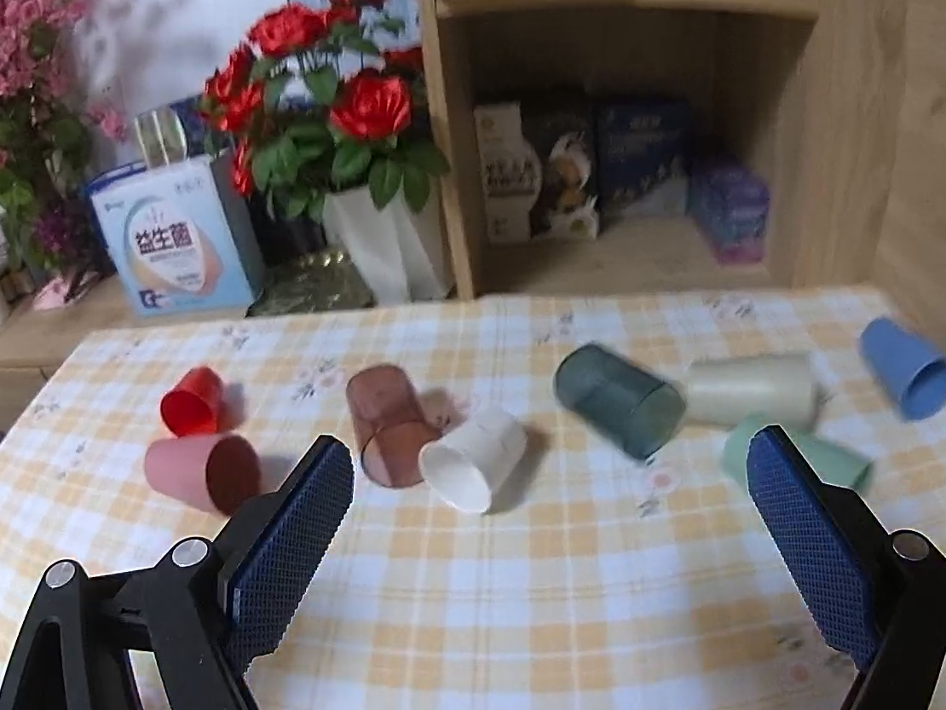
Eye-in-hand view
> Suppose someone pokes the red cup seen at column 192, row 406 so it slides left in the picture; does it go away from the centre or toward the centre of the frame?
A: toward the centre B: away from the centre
B
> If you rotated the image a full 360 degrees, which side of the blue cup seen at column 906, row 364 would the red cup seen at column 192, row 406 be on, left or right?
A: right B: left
B
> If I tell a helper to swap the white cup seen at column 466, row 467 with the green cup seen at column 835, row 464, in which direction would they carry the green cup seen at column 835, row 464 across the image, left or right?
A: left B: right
A
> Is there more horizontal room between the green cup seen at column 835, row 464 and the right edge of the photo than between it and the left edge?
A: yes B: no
B
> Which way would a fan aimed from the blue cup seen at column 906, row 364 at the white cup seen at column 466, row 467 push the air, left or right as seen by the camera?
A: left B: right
A
